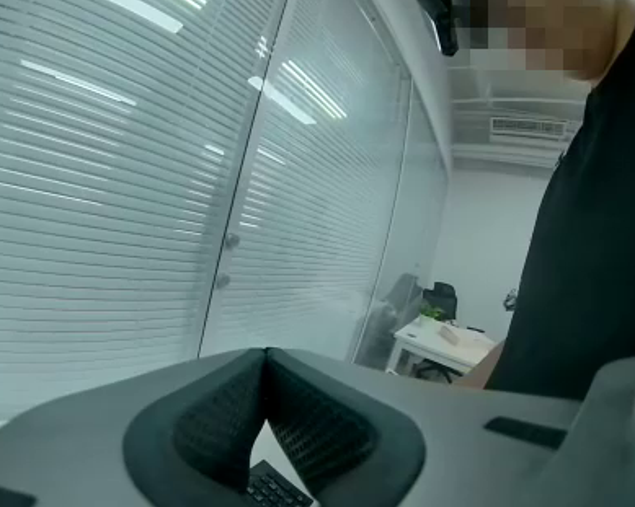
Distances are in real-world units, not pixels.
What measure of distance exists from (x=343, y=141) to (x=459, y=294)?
3211 millimetres

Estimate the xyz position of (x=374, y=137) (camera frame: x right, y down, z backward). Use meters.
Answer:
(0.298, -0.565, -1.154)

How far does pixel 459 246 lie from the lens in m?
3.320

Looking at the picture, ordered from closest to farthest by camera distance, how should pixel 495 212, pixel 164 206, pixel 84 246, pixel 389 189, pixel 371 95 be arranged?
pixel 84 246 → pixel 164 206 → pixel 371 95 → pixel 389 189 → pixel 495 212

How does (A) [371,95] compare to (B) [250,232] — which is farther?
(A) [371,95]

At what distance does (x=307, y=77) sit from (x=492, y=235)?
345.6 cm

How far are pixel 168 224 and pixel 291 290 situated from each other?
510mm

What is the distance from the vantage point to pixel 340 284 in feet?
3.871

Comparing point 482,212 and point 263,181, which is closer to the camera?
point 263,181

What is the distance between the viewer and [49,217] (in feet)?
0.853

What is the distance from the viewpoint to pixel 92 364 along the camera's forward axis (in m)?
0.364

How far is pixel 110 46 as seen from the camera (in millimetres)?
252

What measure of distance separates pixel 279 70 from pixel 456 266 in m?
3.494

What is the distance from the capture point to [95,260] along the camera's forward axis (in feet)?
1.126

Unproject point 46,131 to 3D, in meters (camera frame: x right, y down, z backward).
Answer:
(-0.428, -0.195, -0.219)

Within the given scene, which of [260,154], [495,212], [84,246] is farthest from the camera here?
[495,212]

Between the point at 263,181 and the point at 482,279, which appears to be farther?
the point at 482,279

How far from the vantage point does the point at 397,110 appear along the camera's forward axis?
4.453ft

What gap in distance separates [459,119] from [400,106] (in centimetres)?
227.3

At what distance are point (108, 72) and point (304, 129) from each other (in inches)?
22.41

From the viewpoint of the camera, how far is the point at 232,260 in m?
0.617

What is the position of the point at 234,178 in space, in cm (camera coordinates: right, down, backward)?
(-20.1, -18.5, -56.1)

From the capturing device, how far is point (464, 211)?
3281 millimetres
